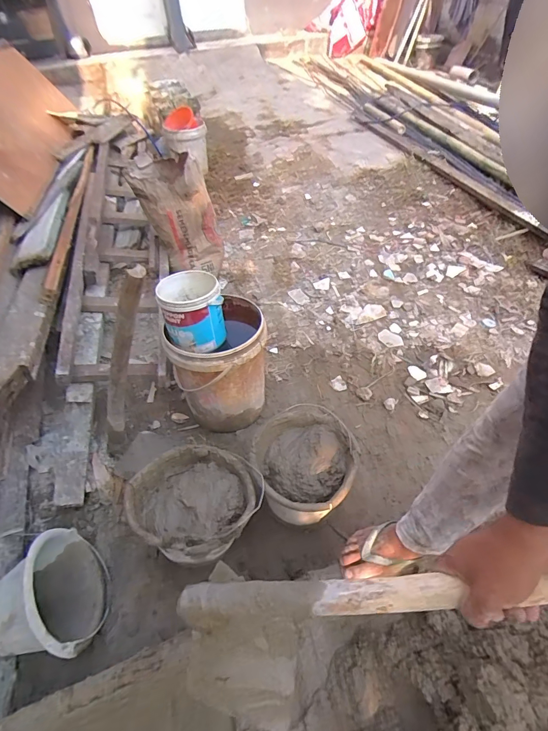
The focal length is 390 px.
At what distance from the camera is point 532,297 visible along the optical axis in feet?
5.53

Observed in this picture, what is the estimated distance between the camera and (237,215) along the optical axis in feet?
7.77

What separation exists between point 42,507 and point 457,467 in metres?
1.17

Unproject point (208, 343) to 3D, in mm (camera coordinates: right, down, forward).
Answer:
(-195, -64, 1144)

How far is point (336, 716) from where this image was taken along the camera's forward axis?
2.643 feet

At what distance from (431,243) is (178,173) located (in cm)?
132.5

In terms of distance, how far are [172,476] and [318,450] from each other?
0.40 m

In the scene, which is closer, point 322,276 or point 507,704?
point 507,704

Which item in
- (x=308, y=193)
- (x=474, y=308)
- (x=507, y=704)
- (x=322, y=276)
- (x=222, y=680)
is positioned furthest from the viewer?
(x=308, y=193)

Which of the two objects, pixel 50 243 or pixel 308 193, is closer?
pixel 50 243

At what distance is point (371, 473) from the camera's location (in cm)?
117.2

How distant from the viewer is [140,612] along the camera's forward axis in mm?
944

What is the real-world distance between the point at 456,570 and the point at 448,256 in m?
1.85

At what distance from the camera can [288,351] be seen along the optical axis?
158.4cm

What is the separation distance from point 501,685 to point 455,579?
1.552ft

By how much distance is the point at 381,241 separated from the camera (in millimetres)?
2094

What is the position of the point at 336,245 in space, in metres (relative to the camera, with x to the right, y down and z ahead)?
(0.337, -0.647, 2.088)

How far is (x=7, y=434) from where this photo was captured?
122.7 centimetres

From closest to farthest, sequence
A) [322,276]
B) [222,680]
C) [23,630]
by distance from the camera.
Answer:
[222,680]
[23,630]
[322,276]

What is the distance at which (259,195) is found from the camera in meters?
2.54

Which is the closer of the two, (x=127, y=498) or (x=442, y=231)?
(x=127, y=498)

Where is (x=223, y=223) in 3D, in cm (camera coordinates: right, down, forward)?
(-29.7, -84.4, 229.3)

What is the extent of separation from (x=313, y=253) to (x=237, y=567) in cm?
156.8
